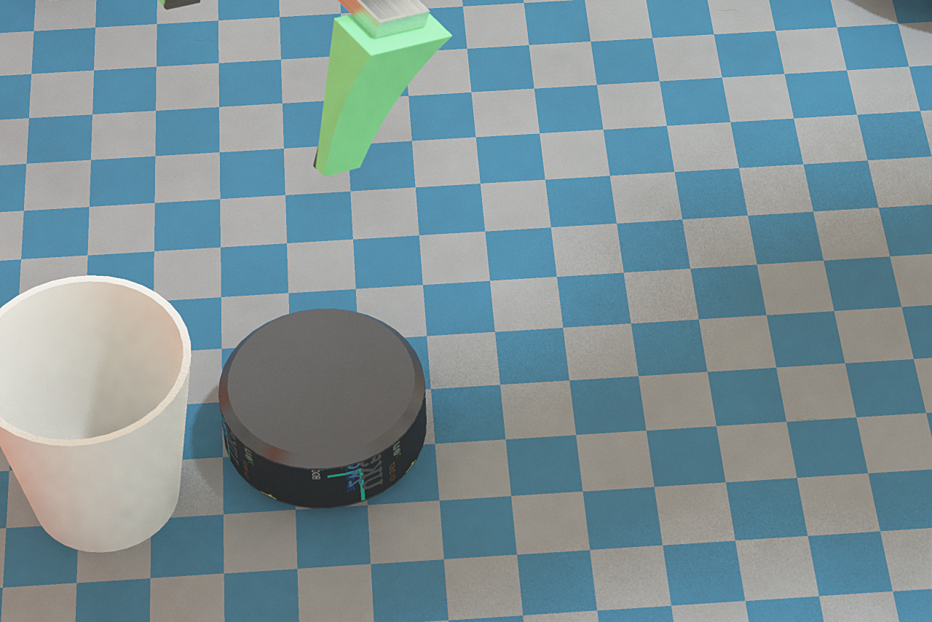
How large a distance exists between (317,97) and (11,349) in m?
0.248

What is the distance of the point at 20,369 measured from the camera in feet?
3.501

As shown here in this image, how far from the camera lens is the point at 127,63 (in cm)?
126.4

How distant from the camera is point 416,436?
3.579 feet

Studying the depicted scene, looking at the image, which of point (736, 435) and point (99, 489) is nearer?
point (99, 489)

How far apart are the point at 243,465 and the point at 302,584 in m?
0.057

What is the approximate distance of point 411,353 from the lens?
110.0cm

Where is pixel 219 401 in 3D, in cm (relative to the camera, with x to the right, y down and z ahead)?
(-10.1, 3.7, 108.8)

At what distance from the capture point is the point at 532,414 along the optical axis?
1.121m

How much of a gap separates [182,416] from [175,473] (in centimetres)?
3.4

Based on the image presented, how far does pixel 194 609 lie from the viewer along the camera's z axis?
105.9 centimetres

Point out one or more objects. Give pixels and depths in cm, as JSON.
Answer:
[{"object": "can", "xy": [323, 408], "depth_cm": 108.0}]

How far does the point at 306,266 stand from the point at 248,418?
0.120 meters

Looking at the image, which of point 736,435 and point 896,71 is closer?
point 736,435

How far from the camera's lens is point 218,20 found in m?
1.283

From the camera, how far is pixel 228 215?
119.8cm

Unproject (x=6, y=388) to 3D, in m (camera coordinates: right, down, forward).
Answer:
(-0.183, 0.031, 1.061)
